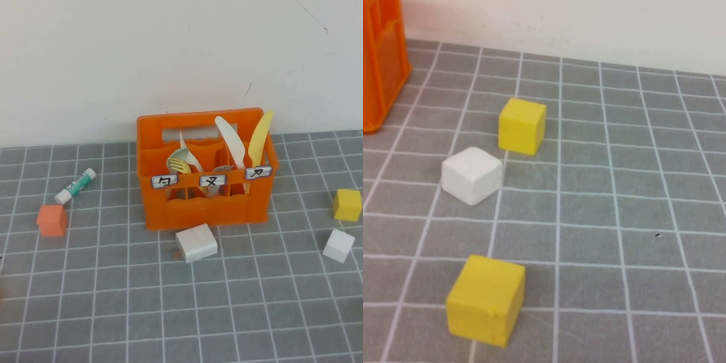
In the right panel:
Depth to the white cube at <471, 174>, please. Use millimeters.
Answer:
The distance between the lens and the white cube at <471, 174> is 359 mm.
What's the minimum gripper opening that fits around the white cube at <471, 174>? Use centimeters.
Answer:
The estimated width of the white cube at <471, 174> is 4.8 cm.
